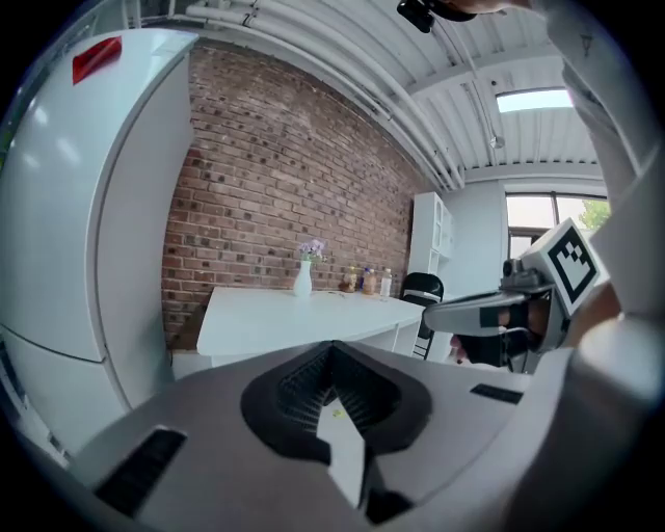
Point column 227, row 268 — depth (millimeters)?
About 762 mm

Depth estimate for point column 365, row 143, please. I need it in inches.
About 49.2 in

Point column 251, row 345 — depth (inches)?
About 13.1 in

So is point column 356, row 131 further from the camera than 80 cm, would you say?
Yes

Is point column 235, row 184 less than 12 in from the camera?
No

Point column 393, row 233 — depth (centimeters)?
About 160.5 cm

